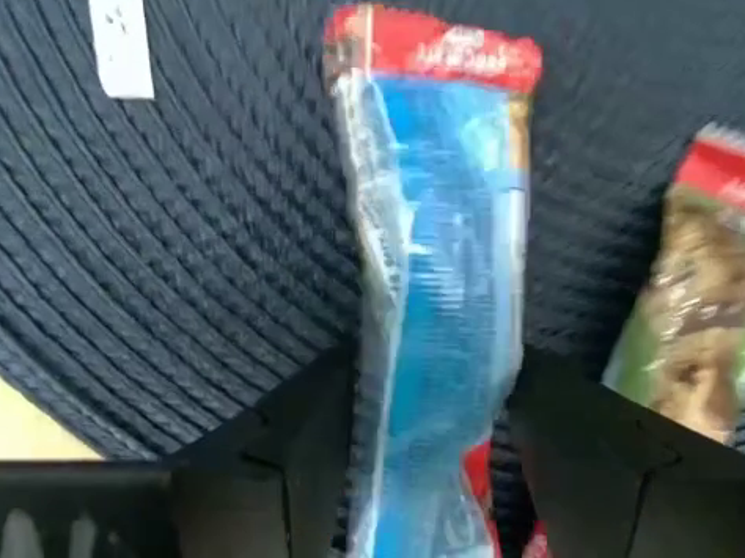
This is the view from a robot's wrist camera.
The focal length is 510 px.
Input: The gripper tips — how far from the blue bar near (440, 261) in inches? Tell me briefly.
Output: The blue bar near (440, 261) is located 1.2 inches from the end effector's fingertips.
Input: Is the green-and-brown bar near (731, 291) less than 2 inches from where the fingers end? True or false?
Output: False.
